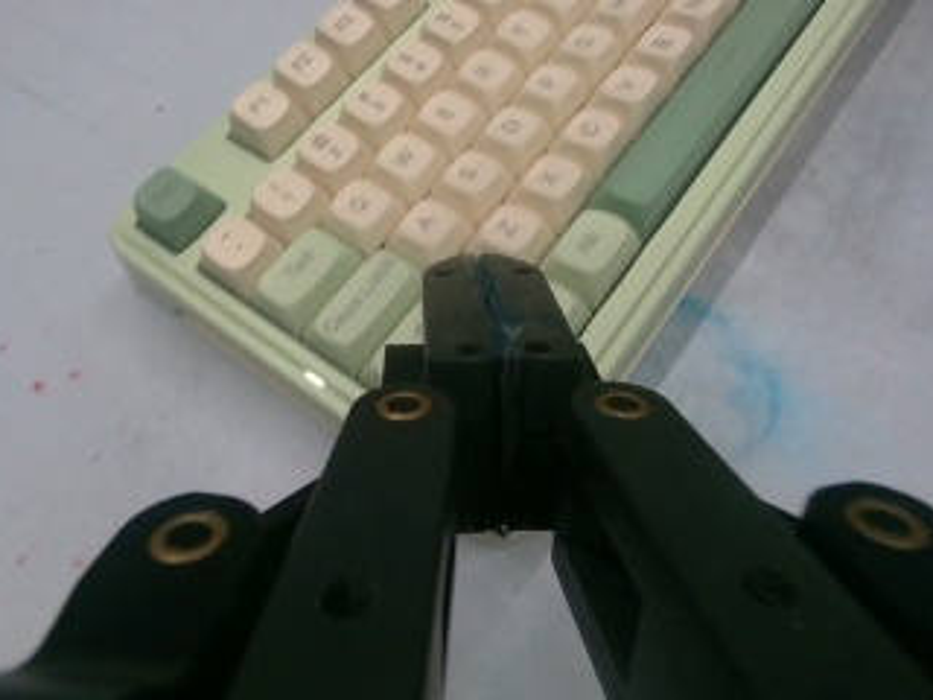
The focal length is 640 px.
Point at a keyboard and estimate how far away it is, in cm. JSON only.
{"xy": [552, 132], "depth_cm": 17.4}
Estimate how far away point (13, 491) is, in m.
0.181
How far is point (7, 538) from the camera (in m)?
0.175
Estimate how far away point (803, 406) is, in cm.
15.6
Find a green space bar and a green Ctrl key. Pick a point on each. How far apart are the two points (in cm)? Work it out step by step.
Green space bar: pixel (637, 193), depth ~ 15.7 cm
Green Ctrl key: pixel (179, 208), depth ~ 17.0 cm
Difference across the image ~ 11.9 cm
Depth difference = 17.0 - 15.7 = 1.3 cm
Straight-line distance = sqrt(difference across the image**2 + depth difference**2) = sqrt(11.9**2 + 1.3**2) = 12.0 cm
